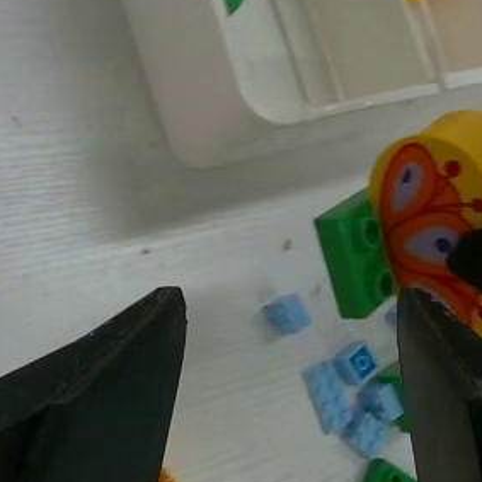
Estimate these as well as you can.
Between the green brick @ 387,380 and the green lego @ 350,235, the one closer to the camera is the green lego.
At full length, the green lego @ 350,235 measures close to 1.3 in.
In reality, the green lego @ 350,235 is 0.6 in wide.
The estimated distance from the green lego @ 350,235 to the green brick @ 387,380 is 6.2 in.
